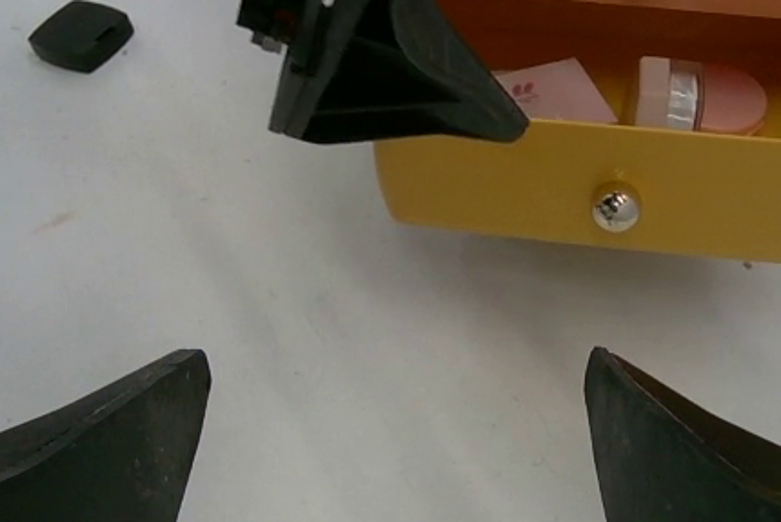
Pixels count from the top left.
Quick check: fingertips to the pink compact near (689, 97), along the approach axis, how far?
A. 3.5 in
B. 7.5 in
B

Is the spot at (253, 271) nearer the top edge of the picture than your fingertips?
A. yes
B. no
A

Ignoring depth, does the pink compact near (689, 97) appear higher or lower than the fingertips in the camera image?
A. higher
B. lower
A

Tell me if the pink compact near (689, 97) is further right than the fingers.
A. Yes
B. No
A

